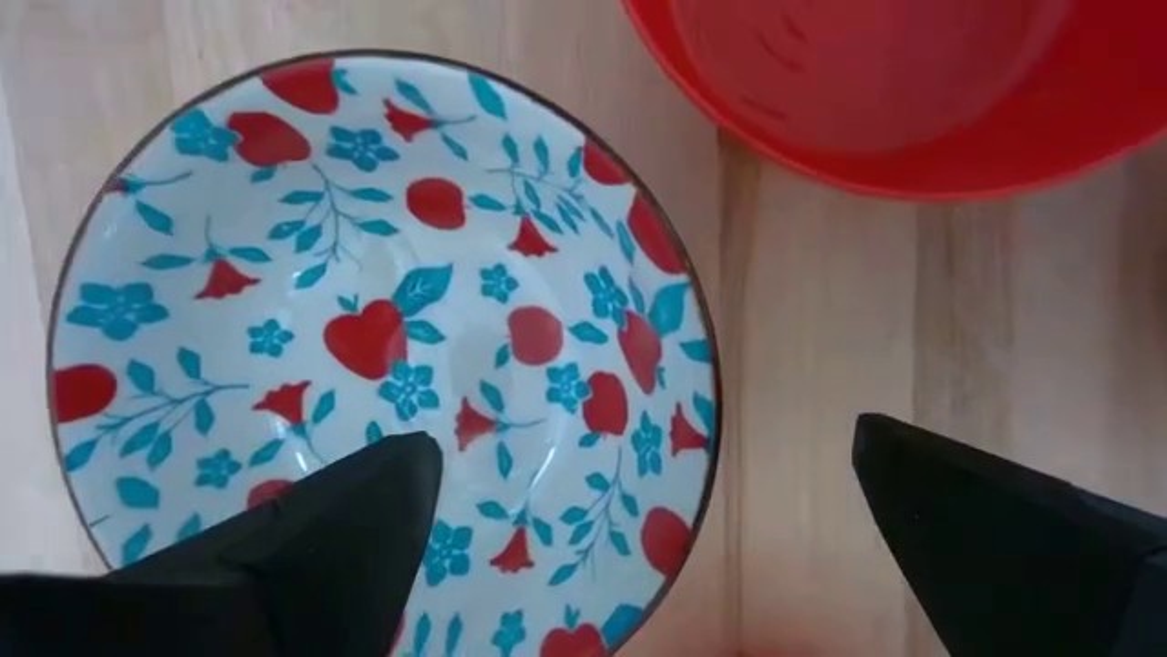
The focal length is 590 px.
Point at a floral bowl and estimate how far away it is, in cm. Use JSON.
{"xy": [374, 356], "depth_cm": 14.6}
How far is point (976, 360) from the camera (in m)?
0.144
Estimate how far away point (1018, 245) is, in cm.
14.0
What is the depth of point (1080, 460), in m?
0.145
